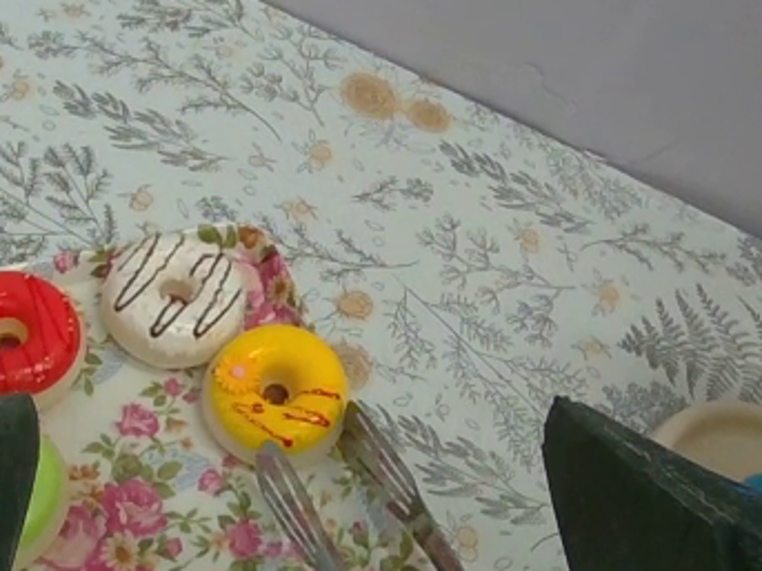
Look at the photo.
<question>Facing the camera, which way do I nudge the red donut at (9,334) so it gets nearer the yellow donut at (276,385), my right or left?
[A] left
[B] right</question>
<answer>A</answer>
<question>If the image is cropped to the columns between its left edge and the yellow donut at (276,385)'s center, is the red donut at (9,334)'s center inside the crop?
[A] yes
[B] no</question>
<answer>A</answer>
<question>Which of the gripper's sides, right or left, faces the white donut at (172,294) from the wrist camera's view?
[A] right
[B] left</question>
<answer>B</answer>
